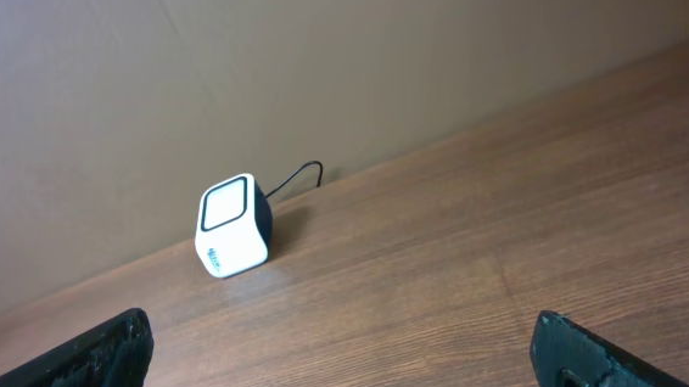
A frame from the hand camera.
Prompt: Which lies at the greater depth: pixel (x=399, y=57) or pixel (x=461, y=348)?
Response: pixel (x=399, y=57)

Prompt: Estimate depth: pixel (x=668, y=264). In inches, please. Digits only.
Response: 10.9

Prompt: Find the distance between pixel (x=292, y=121) and the camera. In inches, please. Digits only.
Response: 24.5

Prompt: Find the distance between pixel (x=207, y=295) and the camera. In inches, please. Digits only.
Response: 20.0

Prompt: Estimate the distance from the camera to pixel (x=391, y=317). In inches, please. Digits only.
Response: 13.6

Prompt: Looking at this photo, what's the depth of pixel (x=89, y=308) in inches? Digits only.
Response: 24.9

